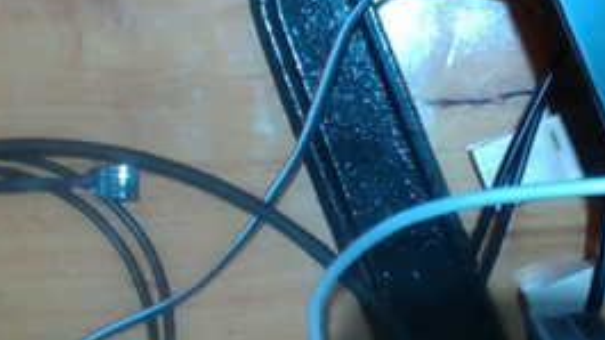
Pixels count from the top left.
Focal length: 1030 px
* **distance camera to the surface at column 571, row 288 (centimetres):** 37
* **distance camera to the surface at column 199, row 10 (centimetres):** 39
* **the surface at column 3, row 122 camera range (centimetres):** 40
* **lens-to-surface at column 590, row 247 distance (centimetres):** 39
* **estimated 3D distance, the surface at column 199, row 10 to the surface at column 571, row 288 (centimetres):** 17
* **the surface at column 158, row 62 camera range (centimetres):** 40
